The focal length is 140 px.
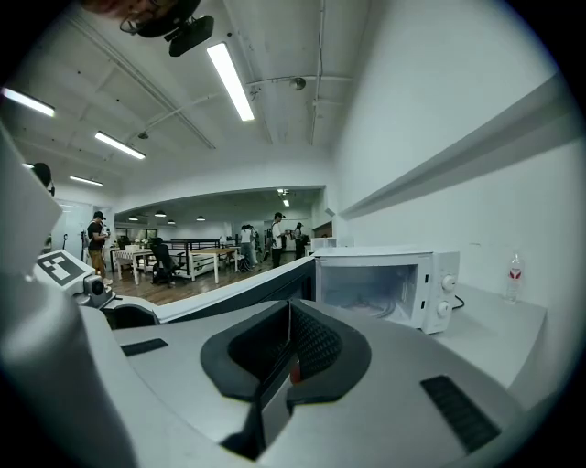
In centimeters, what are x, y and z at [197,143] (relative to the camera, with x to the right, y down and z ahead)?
(-239.8, -221.5, 277.7)

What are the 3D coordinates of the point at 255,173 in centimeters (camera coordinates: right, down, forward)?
(-81.0, -127.6, 287.5)

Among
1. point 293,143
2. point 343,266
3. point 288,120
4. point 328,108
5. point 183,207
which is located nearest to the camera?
point 343,266

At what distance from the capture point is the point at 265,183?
2854 millimetres

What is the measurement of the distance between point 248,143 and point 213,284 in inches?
129.57

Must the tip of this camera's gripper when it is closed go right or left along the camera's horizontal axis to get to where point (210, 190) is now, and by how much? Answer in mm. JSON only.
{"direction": "left", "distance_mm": 1920}

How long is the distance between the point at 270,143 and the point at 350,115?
1.91m

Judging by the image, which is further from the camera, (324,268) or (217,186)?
(217,186)

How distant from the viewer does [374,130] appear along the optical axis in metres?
1.06

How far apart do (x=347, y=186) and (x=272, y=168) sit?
1663mm

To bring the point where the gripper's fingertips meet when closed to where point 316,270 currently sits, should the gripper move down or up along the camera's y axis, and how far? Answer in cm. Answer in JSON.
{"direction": "down", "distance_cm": 6.2}

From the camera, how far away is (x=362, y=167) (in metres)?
1.47

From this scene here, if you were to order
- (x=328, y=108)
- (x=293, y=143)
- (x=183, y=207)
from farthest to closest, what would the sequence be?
(x=183, y=207) > (x=293, y=143) > (x=328, y=108)

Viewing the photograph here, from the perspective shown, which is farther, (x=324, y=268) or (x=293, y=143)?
(x=293, y=143)

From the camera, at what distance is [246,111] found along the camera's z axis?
1507 millimetres

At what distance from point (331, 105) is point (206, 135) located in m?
2.65

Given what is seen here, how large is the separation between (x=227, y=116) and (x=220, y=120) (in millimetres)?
190

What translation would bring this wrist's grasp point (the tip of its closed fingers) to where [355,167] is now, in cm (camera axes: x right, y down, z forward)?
(85.2, -89.2, 154.2)

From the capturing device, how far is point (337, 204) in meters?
2.62

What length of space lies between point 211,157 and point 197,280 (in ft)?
9.91

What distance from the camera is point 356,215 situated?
2106 millimetres

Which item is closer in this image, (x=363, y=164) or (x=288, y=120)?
(x=363, y=164)

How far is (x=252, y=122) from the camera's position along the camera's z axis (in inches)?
89.89

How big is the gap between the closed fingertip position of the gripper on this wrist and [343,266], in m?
0.31

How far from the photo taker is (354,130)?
1479 mm

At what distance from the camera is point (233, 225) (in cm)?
462.3

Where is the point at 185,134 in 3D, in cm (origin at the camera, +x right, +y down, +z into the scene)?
(-246.0, -223.0, 234.8)
